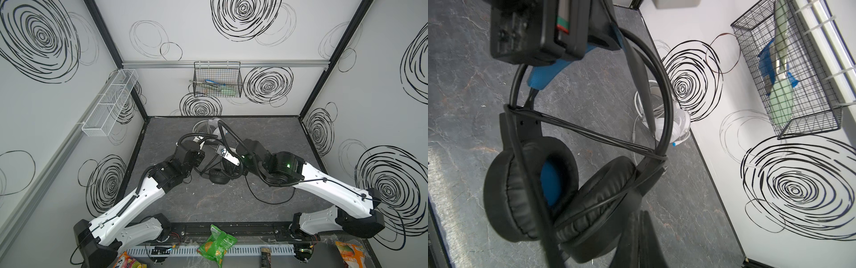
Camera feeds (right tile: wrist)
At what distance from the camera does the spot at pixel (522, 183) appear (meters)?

approx. 0.136 meters

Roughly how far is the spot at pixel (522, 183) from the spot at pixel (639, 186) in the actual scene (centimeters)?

approx. 11.0 centimeters

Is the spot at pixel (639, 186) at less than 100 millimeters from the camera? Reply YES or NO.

NO

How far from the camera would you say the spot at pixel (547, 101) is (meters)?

approx. 0.379 meters

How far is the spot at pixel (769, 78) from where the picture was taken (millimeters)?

approx. 346 millimeters

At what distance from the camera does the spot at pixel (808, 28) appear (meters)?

approx. 0.347 meters

